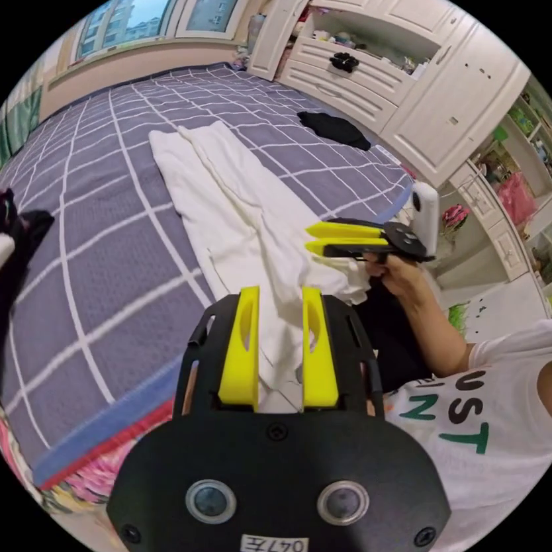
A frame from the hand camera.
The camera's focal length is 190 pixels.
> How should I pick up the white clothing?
Pinch an edge and lift gently.
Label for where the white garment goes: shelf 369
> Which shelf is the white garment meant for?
Shelf 369
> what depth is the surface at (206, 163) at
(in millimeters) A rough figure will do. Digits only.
440
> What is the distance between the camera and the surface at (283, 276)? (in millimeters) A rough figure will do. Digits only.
323
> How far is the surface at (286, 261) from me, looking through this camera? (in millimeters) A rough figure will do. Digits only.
347
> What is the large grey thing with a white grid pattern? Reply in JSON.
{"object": "bed"}
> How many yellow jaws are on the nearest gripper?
The nearest gripper has two yellow jaws.
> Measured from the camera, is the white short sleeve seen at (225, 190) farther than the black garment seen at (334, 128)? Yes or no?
No.
